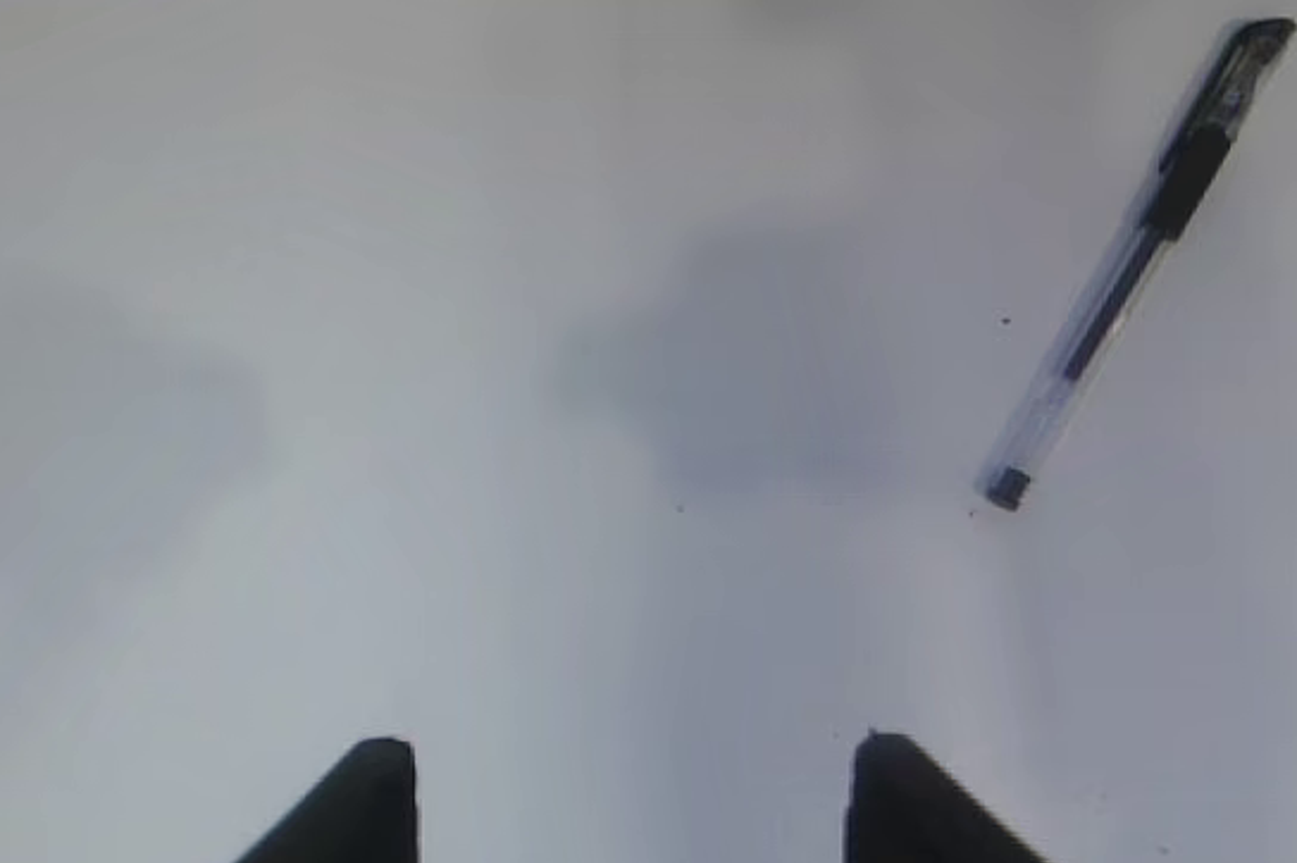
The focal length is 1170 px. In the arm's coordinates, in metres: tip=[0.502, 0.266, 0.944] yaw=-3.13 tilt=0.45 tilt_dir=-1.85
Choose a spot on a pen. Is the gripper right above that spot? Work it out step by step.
Pen: at (1207, 134)
Going straight down, the gripper lands at: (527, 684)
Offset right in the image ≈ 0.175 m
Offset up in the image ≈ 0.142 m
Image right, in the arm's axes = (cos(yaw), sin(yaw)) = (cos(-3.13), sin(-3.13)) = (-1.000, -0.012)
Image up, in the arm's axes = (-sin(yaw), cos(yaw)) = (0.012, -1.000)
Move = offset right × image right + offset up × image up = 0.175 × (-1.000, -0.012) + 0.142 × (0.012, -1.000) = (-0.173, -0.144) m
Goal = tip + move = (0.502, 0.266) + (-0.173, -0.144) = (0.329, 0.122) m
Distance to move = √((-0.173)² + (-0.144)²) = 0.225 m
Lined up (within 0.02 m)? 0.225 ≥ 0.02, so no
